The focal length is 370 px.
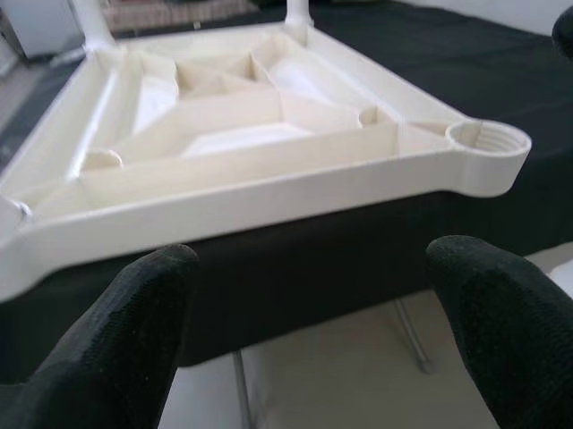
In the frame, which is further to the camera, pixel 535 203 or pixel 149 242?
pixel 535 203

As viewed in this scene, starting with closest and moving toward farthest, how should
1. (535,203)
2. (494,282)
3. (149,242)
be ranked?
(494,282), (149,242), (535,203)

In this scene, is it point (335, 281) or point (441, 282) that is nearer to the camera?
point (441, 282)

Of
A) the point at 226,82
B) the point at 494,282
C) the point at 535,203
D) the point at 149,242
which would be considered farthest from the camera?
the point at 226,82

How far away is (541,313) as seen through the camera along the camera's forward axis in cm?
6.2

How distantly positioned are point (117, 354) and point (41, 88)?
1.981 feet

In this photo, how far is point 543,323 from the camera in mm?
61

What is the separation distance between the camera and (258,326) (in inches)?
10.81

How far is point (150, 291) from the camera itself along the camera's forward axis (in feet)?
0.24

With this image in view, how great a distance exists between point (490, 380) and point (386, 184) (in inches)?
7.40

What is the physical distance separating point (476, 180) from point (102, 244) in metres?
0.25

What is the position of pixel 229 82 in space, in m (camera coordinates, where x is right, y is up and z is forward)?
(-0.073, 0.147, 0.415)

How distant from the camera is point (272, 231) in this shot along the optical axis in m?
0.25

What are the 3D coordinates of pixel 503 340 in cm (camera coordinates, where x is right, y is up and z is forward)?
(3.9, -2.4, 6.9)

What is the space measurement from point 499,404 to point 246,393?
0.94m

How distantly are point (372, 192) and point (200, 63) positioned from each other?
0.34m

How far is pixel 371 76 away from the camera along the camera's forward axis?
0.42 metres

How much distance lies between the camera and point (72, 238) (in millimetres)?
217

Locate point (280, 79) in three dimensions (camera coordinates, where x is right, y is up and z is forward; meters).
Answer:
(-0.017, 0.172, 0.473)

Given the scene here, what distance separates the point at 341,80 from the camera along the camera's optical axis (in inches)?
16.26

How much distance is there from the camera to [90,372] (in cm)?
5.7

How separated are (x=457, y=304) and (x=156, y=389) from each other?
6.6 centimetres

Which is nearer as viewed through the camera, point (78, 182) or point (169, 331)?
point (169, 331)
